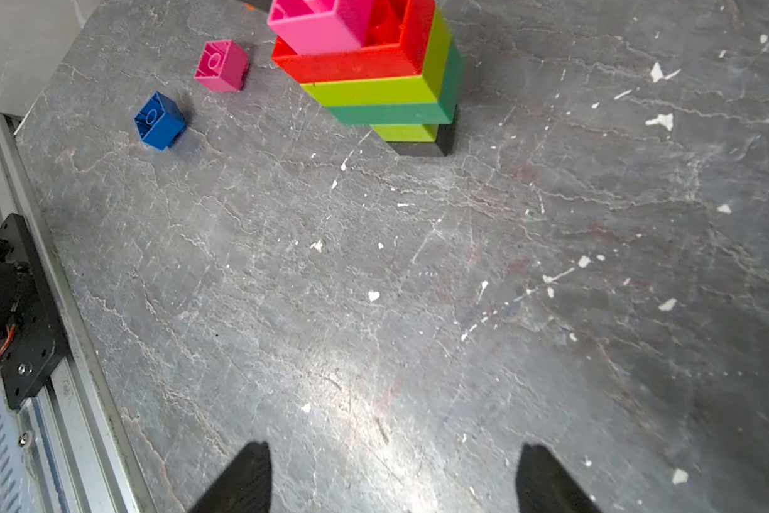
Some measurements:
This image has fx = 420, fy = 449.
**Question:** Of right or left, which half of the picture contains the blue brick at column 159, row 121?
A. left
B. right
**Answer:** A. left

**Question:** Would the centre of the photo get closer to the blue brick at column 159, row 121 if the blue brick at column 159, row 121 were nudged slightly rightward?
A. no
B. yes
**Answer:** B. yes

